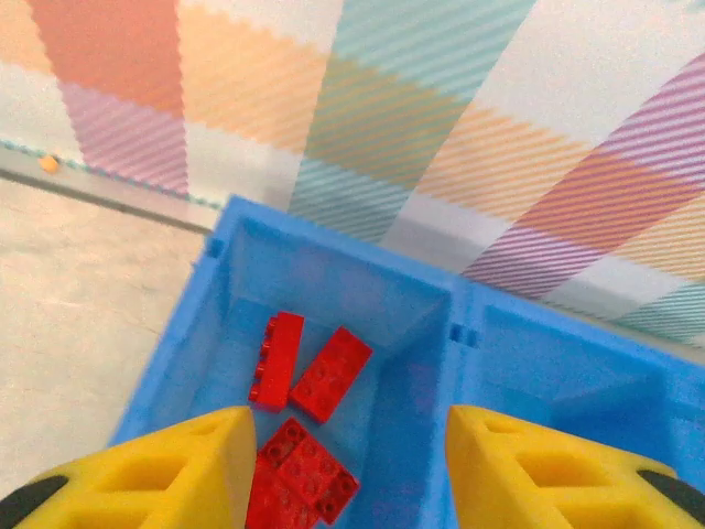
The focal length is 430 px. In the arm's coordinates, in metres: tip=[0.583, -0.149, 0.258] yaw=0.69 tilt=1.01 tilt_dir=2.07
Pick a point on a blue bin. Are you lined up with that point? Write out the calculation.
Blue bin: at (454, 341)
Going straight down, the gripper lands at: (245, 488)
Error right in the picture ~ 0.099 m
Error up in the picture ~ 0.071 m
Picture right, in the arm's axes = (cos(yaw), sin(yaw)) = (cos(0.69), sin(0.69)) = (0.771, 0.637)
Picture up, in the arm's axes = (-sin(yaw), cos(yaw)) = (-0.637, 0.771)
Move = error right * picture right + error up * picture up = 0.099 * (0.771, 0.637) + 0.071 * (-0.637, 0.771) = (0.031, 0.118) m
New position = tip + move = (0.583, -0.149) + (0.031, 0.118) = (0.614, -0.031) m
Length of the move = sqrt(0.031**2 + 0.118**2) = 0.122 m
Lined up (within 0.02 m)? 0.122 >= 0.02, so no
